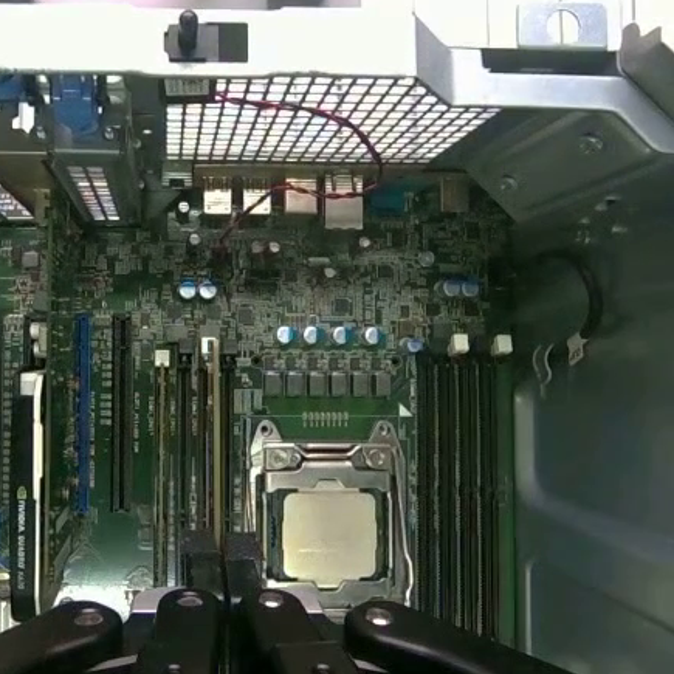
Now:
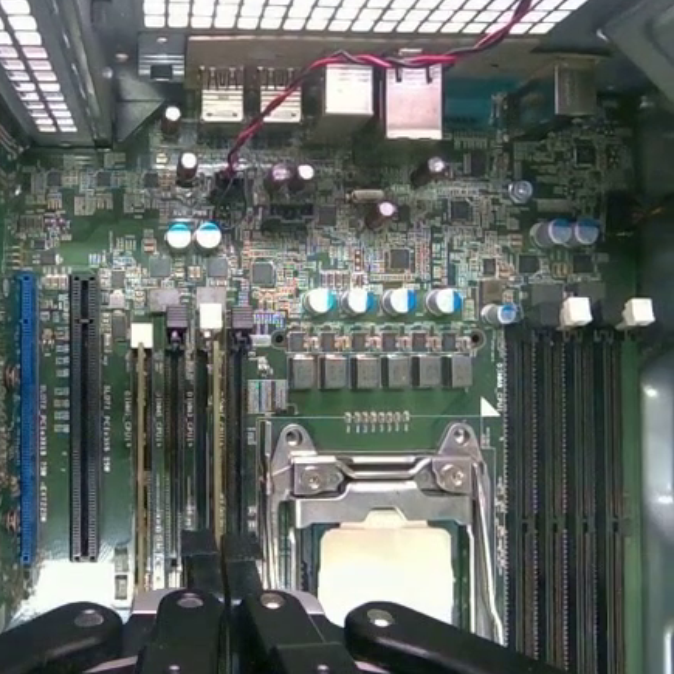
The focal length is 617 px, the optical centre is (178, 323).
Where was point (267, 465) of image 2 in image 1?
[247, 449]
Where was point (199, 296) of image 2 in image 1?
[201, 331]
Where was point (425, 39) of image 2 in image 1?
[349, 165]
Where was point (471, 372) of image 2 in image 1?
[390, 385]
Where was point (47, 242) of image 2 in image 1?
[96, 293]
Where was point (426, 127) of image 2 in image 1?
[353, 222]
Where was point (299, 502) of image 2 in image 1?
[269, 474]
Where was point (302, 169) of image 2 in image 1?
[272, 245]
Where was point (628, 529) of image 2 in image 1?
[501, 496]
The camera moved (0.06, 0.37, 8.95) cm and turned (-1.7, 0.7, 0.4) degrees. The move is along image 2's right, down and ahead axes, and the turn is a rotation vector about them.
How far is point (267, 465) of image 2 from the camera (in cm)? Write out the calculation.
In image 1: (247, 449)
Lens distortion: small
Corrected for the turn = (247, 449) rotated by (1.7, -0.7, -0.4) degrees = (240, 429)
Parallax in y = 429 − 465 = -36 px
Pixels from centre = 429 − 323 = 106 px
Depth = (focal length × move down − pixels from centre × move ahead) / parallax = (617 × 0.37 − 106 × 8.95) / (-36) = (228.29 − 948.7) / (-36) = -720.41 / (-36) = 20.0 cm
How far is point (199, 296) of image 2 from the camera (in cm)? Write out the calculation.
In image 1: (201, 331)
Lens distortion: small
Corrected for the turn = (201, 331) rotated by (1.7, -0.7, -0.4) degrees = (193, 313)
Parallax in y = 313 − 296 = 17 px
Pixels from centre = 313 − 323 = -10 px
Depth = (focal length × move down − pixels from centre × move ahead) / parallax = (617 × 0.37 − (-10) × 8.95) / 17 = (228.29 − (-89.5)) / 17 = 317.79 / 17 = 18.7 cm
